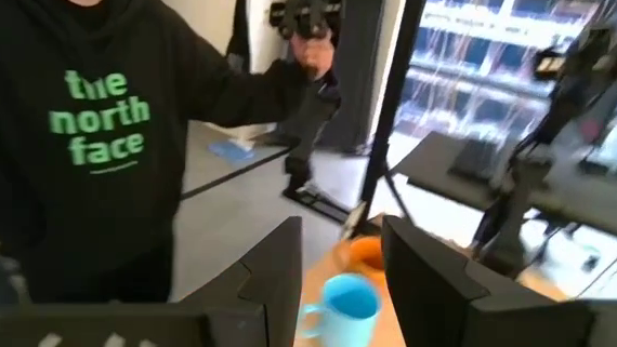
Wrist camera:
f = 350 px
### does the camera sit more than 1 ft from the spot at pixel (358, 234)
Yes or no?
Yes.

### Depth of the spot at pixel (217, 262) from the viewer? Tell me briefly.
7 ft from the camera.

### Please report the distance between the lens and the spot at pixel (457, 198). Tell me briefly.
It's roughly 4 ft from the lens.

### Which of the two, the spot at pixel (462, 158) or the spot at pixel (257, 145), is further from the camera? Tell me briefly.
The farther one is the spot at pixel (257, 145).

### How far back from the spot at pixel (490, 196) is the spot at pixel (201, 169) along the optical axis? Tell me briefly.
Roughly 6 ft farther from the camera.

### Could you work out the distance between the spot at pixel (257, 145) and the spot at pixel (490, 196)? Tell me briefly.
Around 9 ft, point to point.

